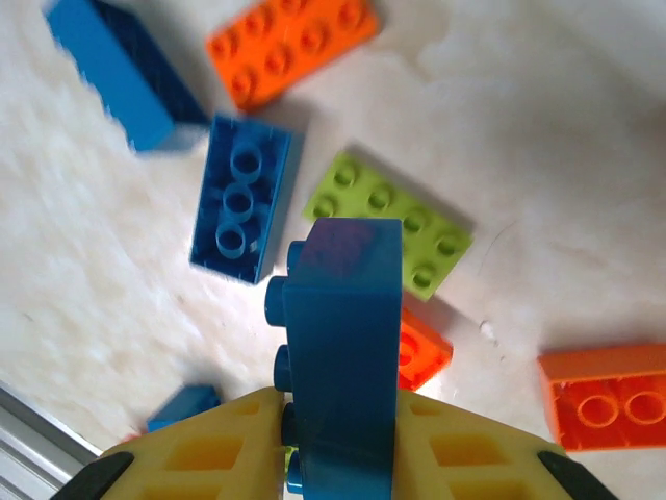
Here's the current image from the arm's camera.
viewer distance to pixel (588, 274): 161 mm
camera range to the blue brick at (343, 314): 64 mm
pixel (512, 389) z-depth: 179 mm
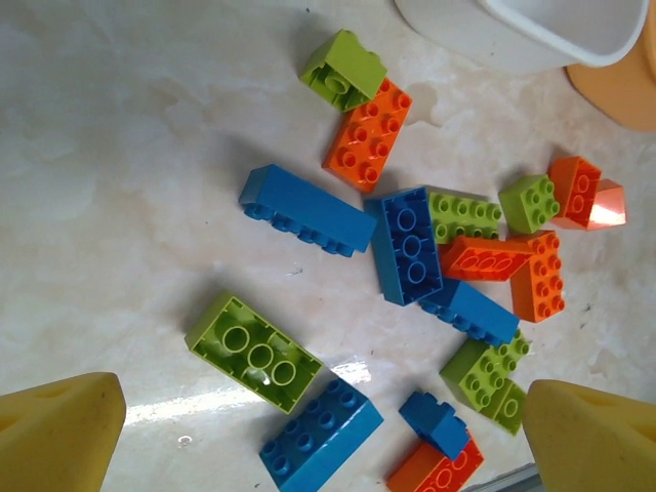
viewer distance to pixel (552, 51): 224 mm
camera range to the lime green brick at (254, 352): 205 mm
pixel (507, 283) z-depth: 307 mm
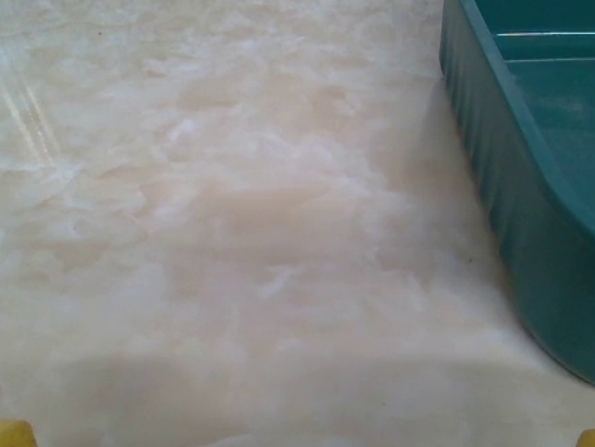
viewer distance to pixel (467, 380): 167 mm
camera range to pixel (538, 74): 284 mm
pixel (351, 327) z-depth: 182 mm
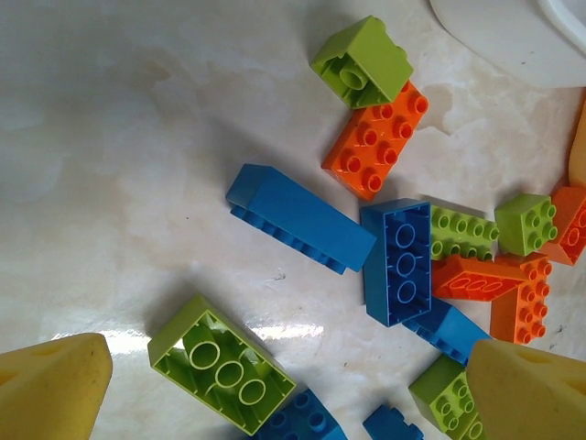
viewer distance to the upturned lime green brick at (220, 362): 157 mm
camera range to pixel (369, 280): 199 mm
pixel (463, 289) z-depth: 233 mm
